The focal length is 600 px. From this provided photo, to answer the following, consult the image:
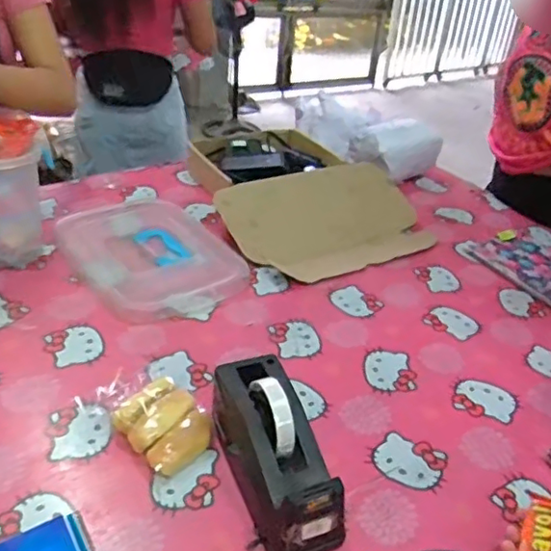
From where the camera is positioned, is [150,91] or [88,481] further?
[150,91]

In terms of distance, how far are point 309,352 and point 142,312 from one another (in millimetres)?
253

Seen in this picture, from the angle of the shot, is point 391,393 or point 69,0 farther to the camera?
point 69,0

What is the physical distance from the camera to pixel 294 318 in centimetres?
91.1

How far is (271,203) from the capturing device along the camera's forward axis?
1.10m

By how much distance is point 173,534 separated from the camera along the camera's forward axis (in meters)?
0.60

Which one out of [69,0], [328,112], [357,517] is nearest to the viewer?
[357,517]

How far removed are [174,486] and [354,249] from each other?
1.968 feet

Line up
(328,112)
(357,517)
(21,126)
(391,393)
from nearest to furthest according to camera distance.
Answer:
(357,517) → (391,393) → (21,126) → (328,112)

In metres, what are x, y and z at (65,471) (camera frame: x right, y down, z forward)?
(-0.229, 0.213, 0.652)

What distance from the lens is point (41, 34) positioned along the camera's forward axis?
3.576 feet

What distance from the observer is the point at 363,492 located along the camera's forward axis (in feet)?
2.15

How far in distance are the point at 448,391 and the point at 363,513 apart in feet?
0.80

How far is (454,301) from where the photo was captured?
988 mm

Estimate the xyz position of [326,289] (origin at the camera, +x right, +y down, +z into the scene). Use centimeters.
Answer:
(8.4, 2.3, 98.6)

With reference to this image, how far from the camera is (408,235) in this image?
1.16m

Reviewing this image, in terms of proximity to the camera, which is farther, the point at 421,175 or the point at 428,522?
the point at 421,175

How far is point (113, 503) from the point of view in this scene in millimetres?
621

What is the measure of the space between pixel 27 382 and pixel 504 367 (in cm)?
64.9

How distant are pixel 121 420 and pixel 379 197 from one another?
0.71m

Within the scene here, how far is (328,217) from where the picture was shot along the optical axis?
1.13 m

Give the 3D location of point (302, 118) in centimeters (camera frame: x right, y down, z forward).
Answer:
(6.7, -38.2, 144.3)

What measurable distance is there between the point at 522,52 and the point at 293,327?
0.74m
